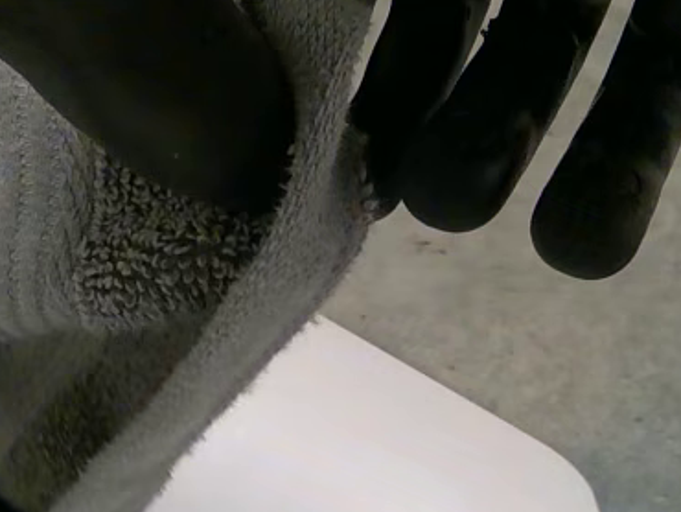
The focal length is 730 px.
Question: What's the distance to pixel (521,185) from the camera position?
Answer: 0.636 m.

Question: Give me the difference in range between pixel (427,400) and pixel (337,426), the first being farther.
Answer: 0.126 m.

Question: If I'm looking through this camera, how far away is pixel (499,253)?
Answer: 0.651 m.

Question: Would you say pixel (652,453) lies more than 0.3 m from where the camera is? (Y/N)
Answer: Y.

